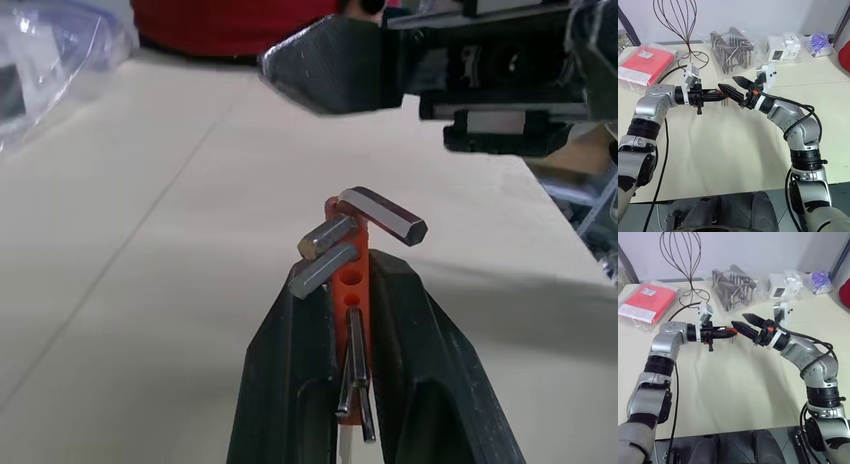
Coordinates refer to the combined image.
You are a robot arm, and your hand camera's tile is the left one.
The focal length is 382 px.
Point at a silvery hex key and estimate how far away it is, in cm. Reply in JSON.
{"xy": [380, 213], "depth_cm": 7.8}
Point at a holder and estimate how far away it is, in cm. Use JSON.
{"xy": [350, 280], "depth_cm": 8.0}
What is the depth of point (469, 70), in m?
0.117
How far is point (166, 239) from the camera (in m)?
0.276
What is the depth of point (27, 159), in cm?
32.8
